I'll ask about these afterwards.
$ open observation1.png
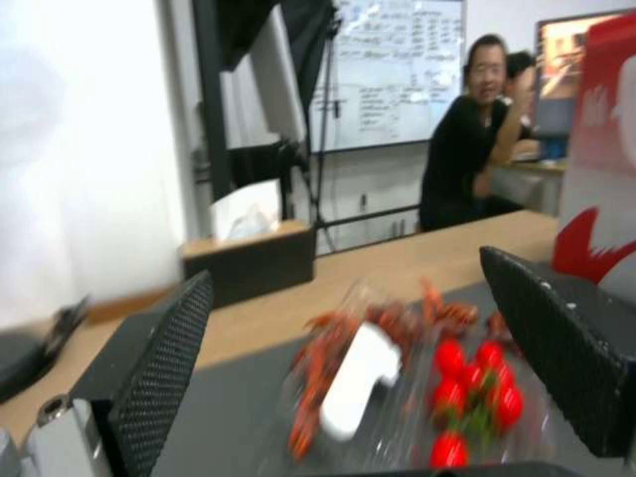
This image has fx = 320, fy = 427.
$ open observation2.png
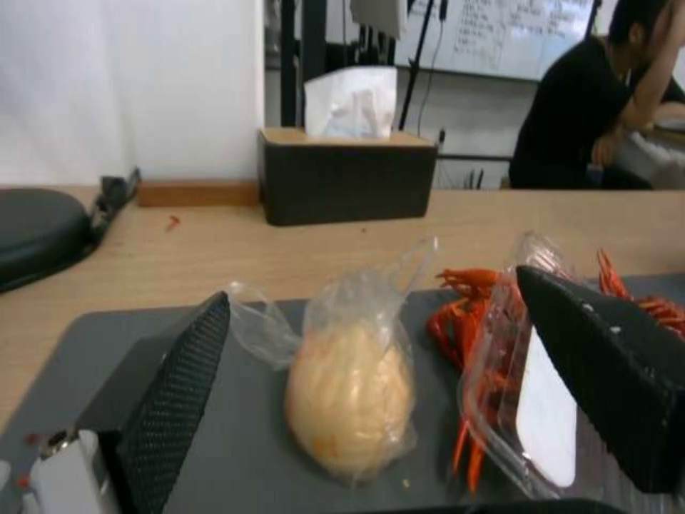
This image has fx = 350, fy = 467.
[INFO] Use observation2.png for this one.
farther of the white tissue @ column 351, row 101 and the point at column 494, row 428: the white tissue @ column 351, row 101
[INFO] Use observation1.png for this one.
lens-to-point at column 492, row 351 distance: 340 mm
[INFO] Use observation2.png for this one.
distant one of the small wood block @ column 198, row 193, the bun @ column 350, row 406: the small wood block
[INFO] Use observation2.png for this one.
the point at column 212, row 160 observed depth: 459 mm
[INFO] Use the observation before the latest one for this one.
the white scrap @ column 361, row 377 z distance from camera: 317 mm
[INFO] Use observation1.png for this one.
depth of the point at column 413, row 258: 678 mm
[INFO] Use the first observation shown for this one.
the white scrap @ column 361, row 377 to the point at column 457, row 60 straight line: 3093 mm
